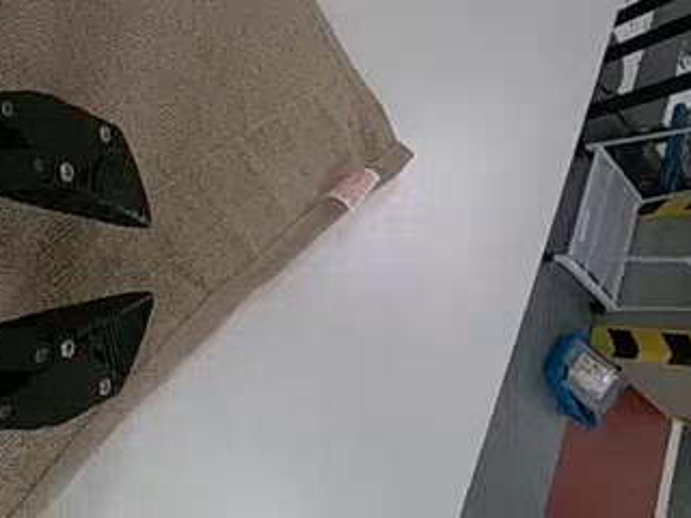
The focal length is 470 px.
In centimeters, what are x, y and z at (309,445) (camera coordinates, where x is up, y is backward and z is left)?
(-10.8, -26.9, 2.1)

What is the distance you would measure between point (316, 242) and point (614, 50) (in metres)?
2.23

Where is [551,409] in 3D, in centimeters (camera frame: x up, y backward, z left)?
(-56.4, -181.4, -77.0)

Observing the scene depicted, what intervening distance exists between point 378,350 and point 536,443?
5.609 ft

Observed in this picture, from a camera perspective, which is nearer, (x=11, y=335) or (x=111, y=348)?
(x=11, y=335)

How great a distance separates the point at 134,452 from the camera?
0.713 ft

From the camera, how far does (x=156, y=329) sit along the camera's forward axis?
0.716 ft

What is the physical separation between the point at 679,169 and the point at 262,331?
2.40 meters

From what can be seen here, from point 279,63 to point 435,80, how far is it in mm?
135

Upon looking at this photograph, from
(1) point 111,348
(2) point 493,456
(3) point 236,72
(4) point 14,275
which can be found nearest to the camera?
(1) point 111,348

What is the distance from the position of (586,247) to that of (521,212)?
162.6 cm

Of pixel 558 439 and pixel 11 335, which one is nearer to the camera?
pixel 11 335

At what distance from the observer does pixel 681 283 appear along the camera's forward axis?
1.78 m

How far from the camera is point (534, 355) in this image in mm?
1763

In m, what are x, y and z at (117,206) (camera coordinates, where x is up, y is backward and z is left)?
(0.017, -0.142, 0.071)

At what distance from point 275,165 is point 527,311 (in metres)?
1.67

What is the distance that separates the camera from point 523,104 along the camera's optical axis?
1.325 ft

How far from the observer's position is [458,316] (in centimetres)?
34.3

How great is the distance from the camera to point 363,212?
0.30m

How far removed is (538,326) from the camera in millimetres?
1784

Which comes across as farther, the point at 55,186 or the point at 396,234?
the point at 396,234

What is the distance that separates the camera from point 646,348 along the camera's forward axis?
1.82 m

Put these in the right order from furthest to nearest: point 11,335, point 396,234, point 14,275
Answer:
point 396,234
point 14,275
point 11,335
